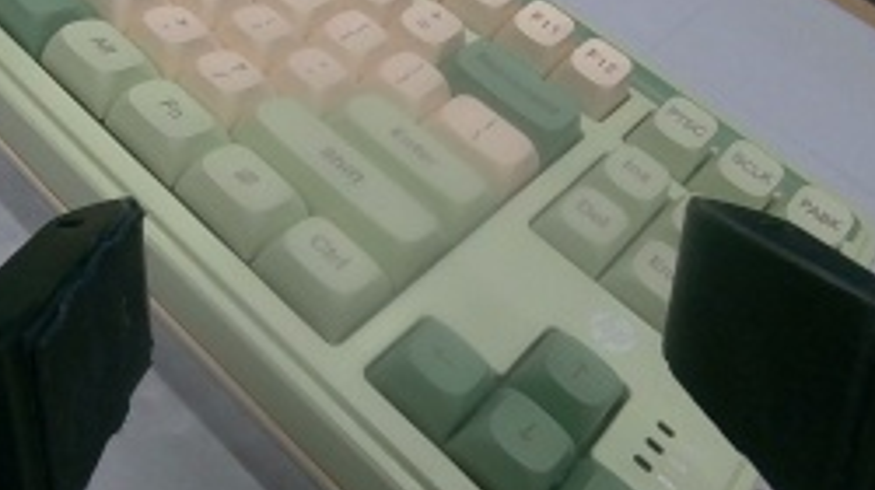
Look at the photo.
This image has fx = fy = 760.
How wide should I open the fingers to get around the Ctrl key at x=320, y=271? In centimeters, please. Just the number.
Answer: 2.2
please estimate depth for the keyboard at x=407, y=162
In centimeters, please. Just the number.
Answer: 16.6
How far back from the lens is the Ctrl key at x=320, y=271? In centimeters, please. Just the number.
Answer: 14.3
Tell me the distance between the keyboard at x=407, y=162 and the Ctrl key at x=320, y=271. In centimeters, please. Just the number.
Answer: 3.7
